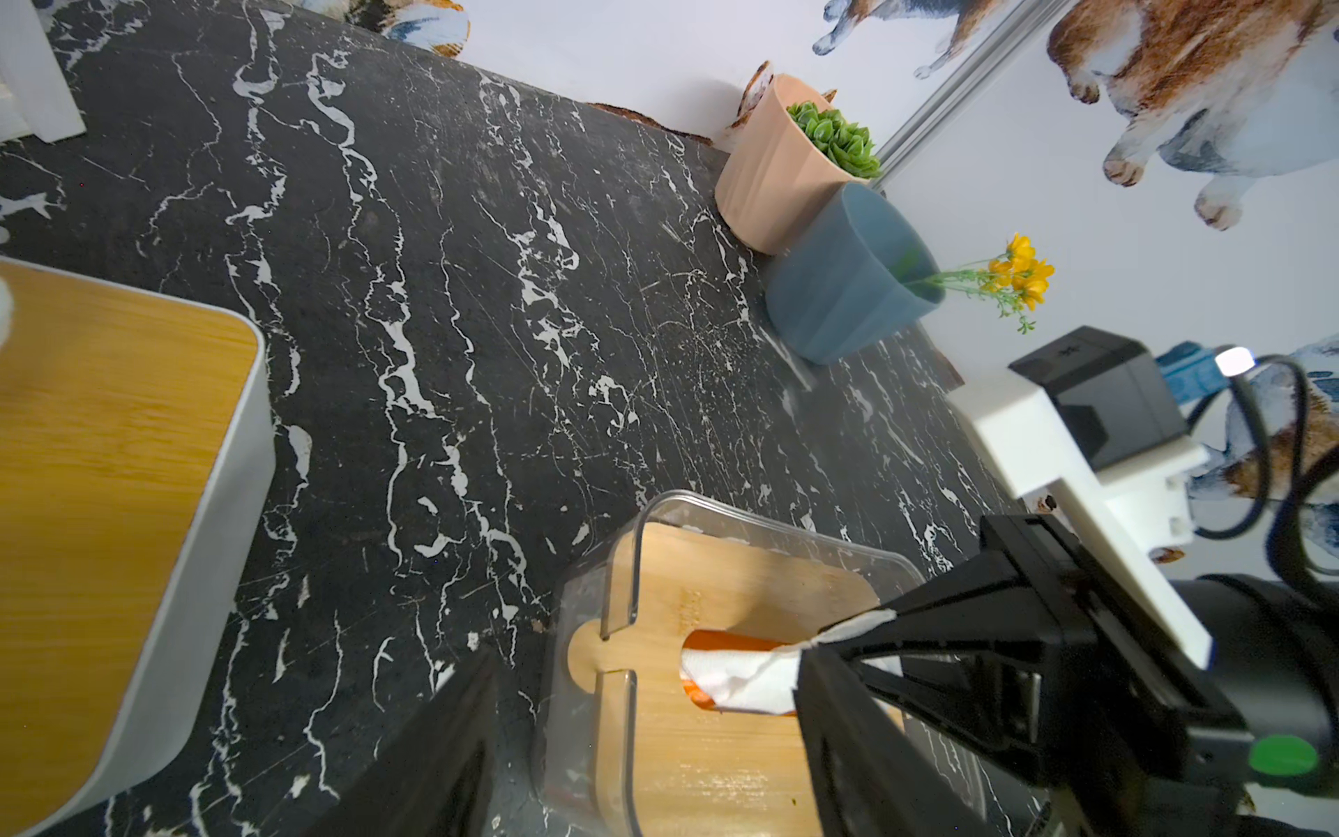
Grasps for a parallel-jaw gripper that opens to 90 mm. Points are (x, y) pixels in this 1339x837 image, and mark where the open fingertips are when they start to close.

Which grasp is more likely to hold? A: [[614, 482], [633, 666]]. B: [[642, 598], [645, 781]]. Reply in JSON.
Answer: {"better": "A", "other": "slips"}

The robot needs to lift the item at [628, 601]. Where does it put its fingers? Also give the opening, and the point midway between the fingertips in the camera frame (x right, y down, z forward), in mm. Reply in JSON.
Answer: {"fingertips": [[629, 497], [633, 647]], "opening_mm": 57, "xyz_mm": [-10, 60, 192]}

